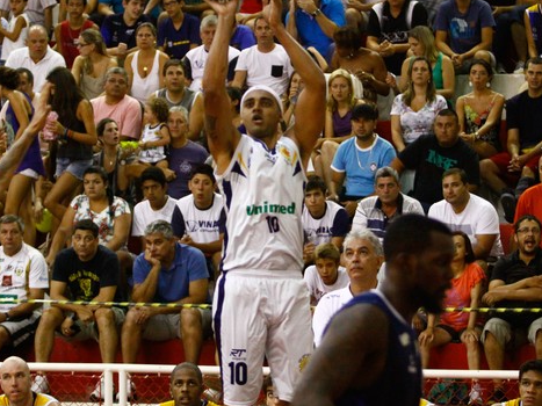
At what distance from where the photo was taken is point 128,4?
15.9 metres

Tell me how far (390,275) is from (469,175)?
8014 mm

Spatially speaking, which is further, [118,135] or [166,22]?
[166,22]

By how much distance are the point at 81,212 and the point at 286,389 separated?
577 centimetres

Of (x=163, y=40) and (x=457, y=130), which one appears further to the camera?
(x=163, y=40)

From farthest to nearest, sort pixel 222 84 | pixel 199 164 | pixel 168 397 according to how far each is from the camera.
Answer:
pixel 199 164 > pixel 168 397 > pixel 222 84

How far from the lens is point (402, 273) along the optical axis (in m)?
4.77

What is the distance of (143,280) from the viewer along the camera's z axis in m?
11.6

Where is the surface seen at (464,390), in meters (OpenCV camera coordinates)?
(1.54, 1.49, 10.51)

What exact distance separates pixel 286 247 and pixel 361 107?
5714 mm

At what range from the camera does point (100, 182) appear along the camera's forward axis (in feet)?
40.9

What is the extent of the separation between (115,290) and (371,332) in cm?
733

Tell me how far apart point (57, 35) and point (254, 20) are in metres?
2.64

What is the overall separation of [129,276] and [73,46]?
15.7 ft

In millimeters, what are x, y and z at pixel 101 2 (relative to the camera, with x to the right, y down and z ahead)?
(-2157, -2549, 16795)

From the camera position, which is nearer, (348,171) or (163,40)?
(348,171)

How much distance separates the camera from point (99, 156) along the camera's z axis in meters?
13.5

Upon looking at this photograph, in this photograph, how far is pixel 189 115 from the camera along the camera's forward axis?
1384cm

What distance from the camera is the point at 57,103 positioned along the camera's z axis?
13.2m

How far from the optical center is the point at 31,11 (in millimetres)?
17034

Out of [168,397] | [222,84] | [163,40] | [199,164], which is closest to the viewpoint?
[222,84]

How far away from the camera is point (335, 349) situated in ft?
14.5

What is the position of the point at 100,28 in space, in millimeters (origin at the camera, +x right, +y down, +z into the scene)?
(-2124, -2174, 16426)
